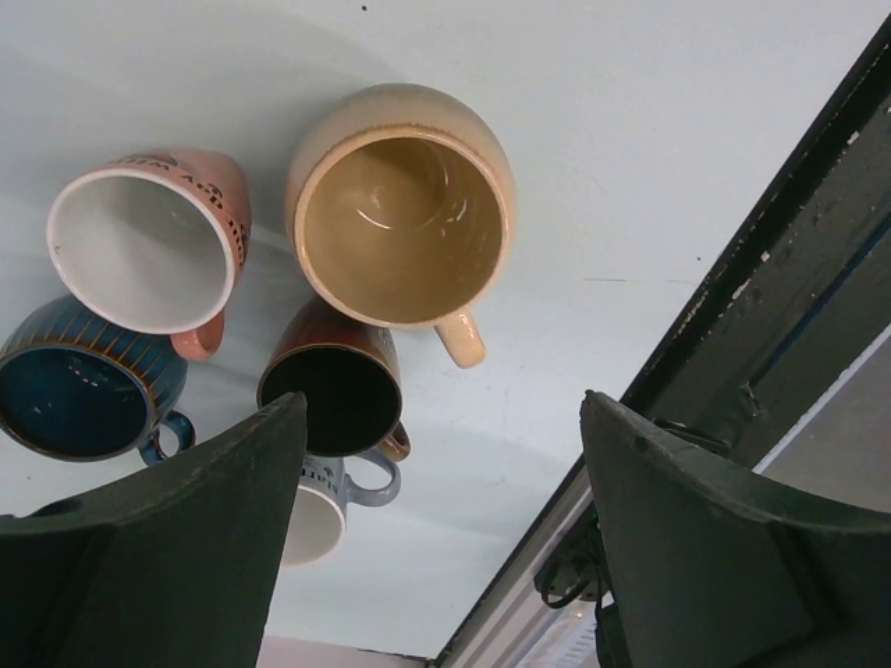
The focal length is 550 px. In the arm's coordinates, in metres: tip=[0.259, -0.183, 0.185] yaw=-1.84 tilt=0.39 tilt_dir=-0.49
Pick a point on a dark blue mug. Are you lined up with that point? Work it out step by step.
Dark blue mug: at (91, 388)
Spot straight below the gripper: (420, 224)
Gap right in the image ≈ -0.198 m
Gap up in the image ≈ -0.090 m
Image right, in the arm's axes = (cos(yaw), sin(yaw)) = (cos(-1.84), sin(-1.84)) = (-0.266, -0.964)
Image up, in the arm's axes = (-sin(yaw), cos(yaw)) = (0.964, -0.266)
Move = gap right · image right + gap up · image up = -0.198 · (-0.266, -0.964) + (-0.090) · (0.964, -0.266) = (-0.034, 0.215) m
Goal = tip + move = (0.259, -0.183) + (-0.034, 0.215) = (0.225, 0.032) m
Length of the move = √((-0.034)² + 0.215²) = 0.218 m
Lined up (within 0.02 m)? 0.218 ≥ 0.02, so no
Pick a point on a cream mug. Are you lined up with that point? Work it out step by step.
Cream mug: at (400, 201)
Spot straight below the gripper: (420, 224)
Gap right in the image ≈ -0.010 m
Gap up in the image ≈ 0.012 m
Image right, in the arm's axes = (cos(yaw), sin(yaw)) = (cos(-1.84), sin(-1.84)) = (-0.266, -0.964)
Image up, in the arm's axes = (-sin(yaw), cos(yaw)) = (0.964, -0.266)
Move = gap right · image right + gap up · image up = -0.010 · (-0.266, -0.964) + 0.012 · (0.964, -0.266) = (0.014, 0.006) m
Goal = tip + move = (0.259, -0.183) + (0.014, 0.006) = (0.273, -0.177) m
Length of the move = √(0.014² + 0.006²) = 0.015 m
Lined up (within 0.02 m)? 0.015 < 0.02, so yes
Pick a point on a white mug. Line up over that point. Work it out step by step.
White mug: at (316, 529)
Spot straight below the gripper: (420, 224)
Gap right in the image ≈ -0.067 m
Gap up in the image ≈ -0.155 m
Image right, in the arm's axes = (cos(yaw), sin(yaw)) = (cos(-1.84), sin(-1.84)) = (-0.266, -0.964)
Image up, in the arm's axes = (-sin(yaw), cos(yaw)) = (0.964, -0.266)
Move = gap right · image right + gap up · image up = -0.067 · (-0.266, -0.964) + (-0.155) · (0.964, -0.266) = (-0.132, 0.106) m
Goal = tip + move = (0.259, -0.183) + (-0.132, 0.106) = (0.127, -0.077) m
Length of the move = √((-0.132)² + 0.106²) = 0.169 m
Lined up before the move (within 0.02 m)? 0.169 ≥ 0.02, so no
